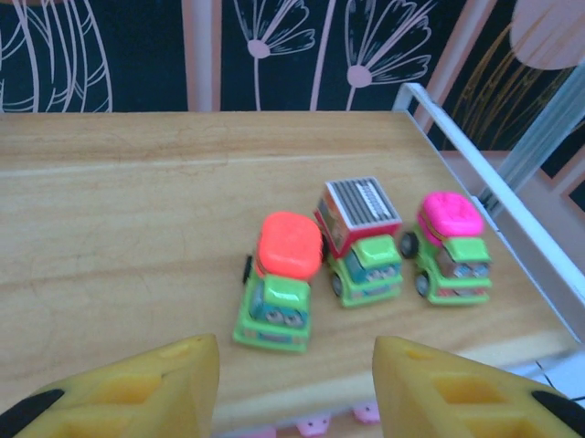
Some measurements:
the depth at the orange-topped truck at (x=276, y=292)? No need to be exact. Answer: 13 cm
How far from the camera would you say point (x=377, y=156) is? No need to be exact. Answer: 25 cm
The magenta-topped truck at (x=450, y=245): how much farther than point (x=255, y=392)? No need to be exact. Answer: 3 cm
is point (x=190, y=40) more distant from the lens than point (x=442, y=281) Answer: yes
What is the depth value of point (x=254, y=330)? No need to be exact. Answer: 14 cm
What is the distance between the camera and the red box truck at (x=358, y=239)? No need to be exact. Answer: 16 cm
